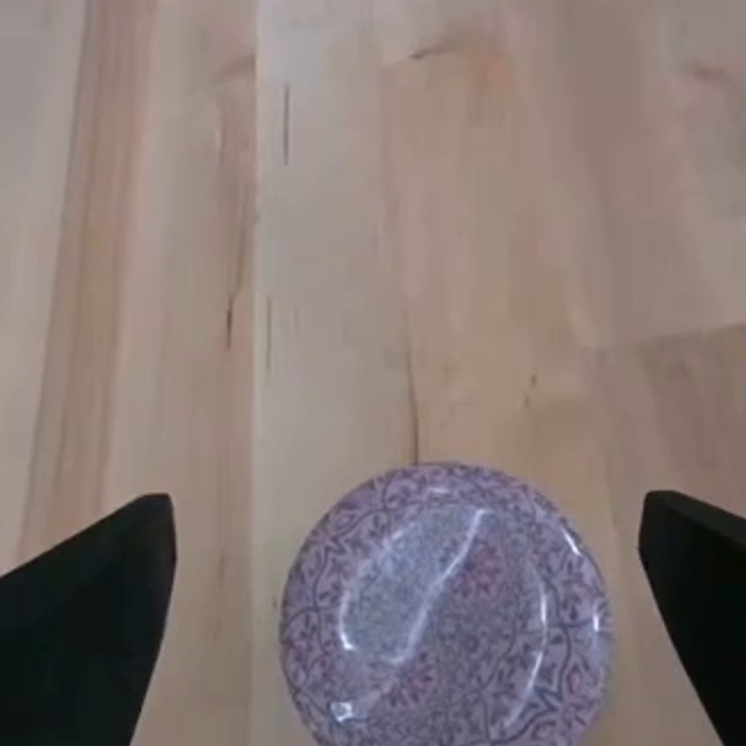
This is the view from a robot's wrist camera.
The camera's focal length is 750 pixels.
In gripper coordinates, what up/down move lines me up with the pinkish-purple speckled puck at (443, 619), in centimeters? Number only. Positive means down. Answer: 3.0
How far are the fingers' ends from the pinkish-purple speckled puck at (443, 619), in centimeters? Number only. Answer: 3.6
